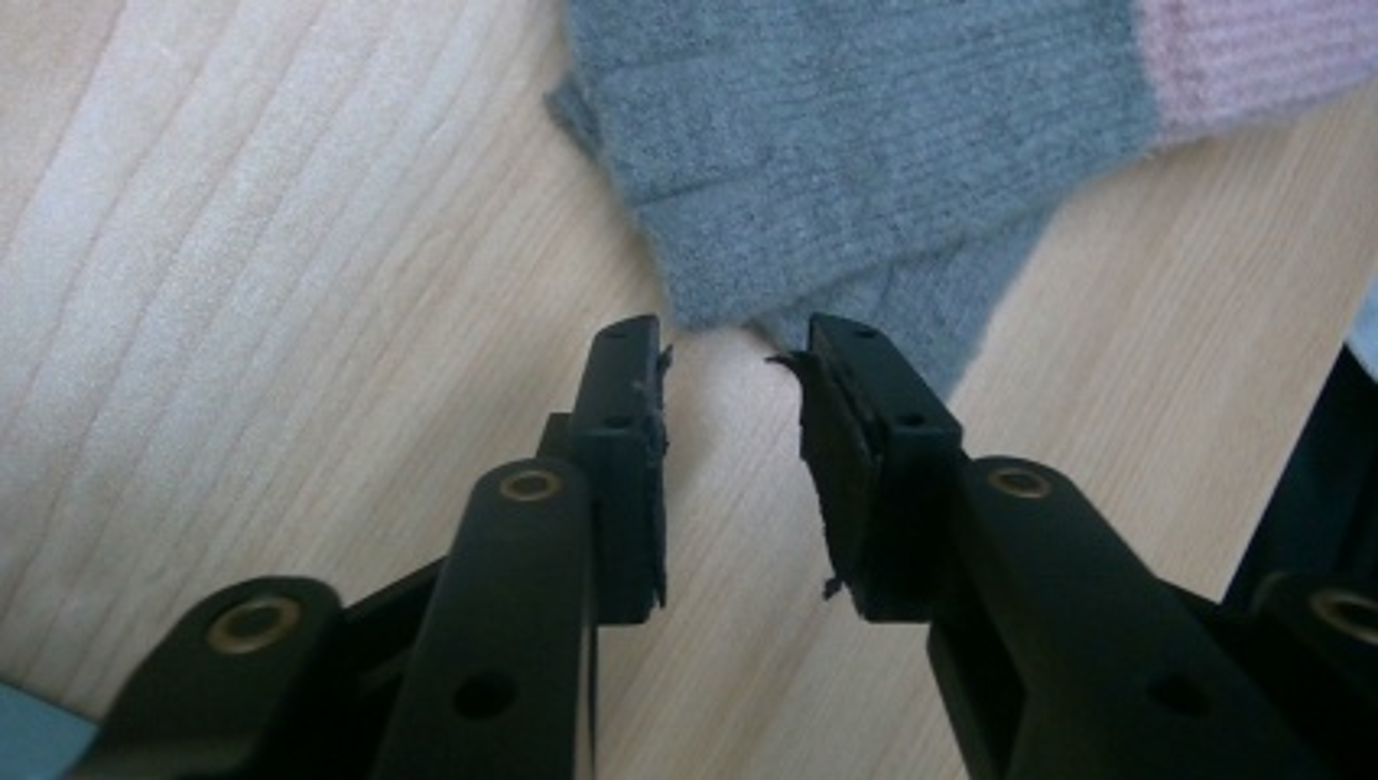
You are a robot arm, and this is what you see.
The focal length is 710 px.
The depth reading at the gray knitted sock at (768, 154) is 0.13 meters.
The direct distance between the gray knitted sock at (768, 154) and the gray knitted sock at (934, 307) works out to 0.05 meters.
